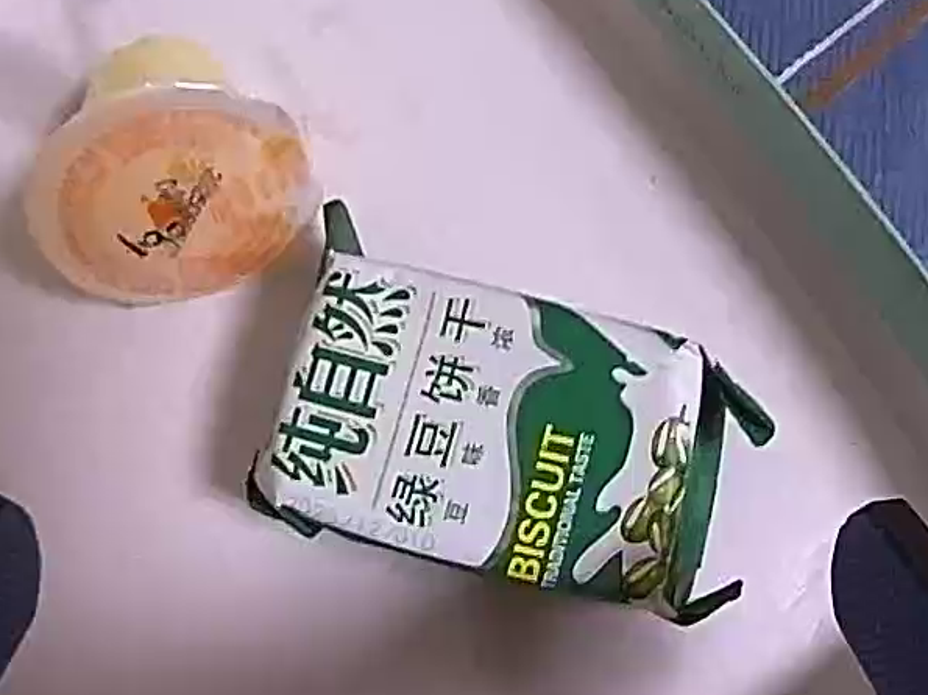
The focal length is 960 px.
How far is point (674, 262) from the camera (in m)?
0.165
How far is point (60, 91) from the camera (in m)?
0.192
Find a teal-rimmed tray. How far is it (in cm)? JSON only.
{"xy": [740, 75], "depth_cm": 15.1}
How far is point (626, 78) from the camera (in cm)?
17.8
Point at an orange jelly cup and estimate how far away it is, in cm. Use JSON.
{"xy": [170, 192], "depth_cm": 15.0}
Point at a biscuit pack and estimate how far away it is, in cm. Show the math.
Position in the image: (513, 449)
Edge pixels: (482, 573), (560, 303)
Size in the image = √((560 − 482)² + (573 − 303)²) = 281 px
True size ≈ 4.0 cm
Depth = focal length × true size / size in the image = 960 × 4.0 / 281 = 13.7 cm
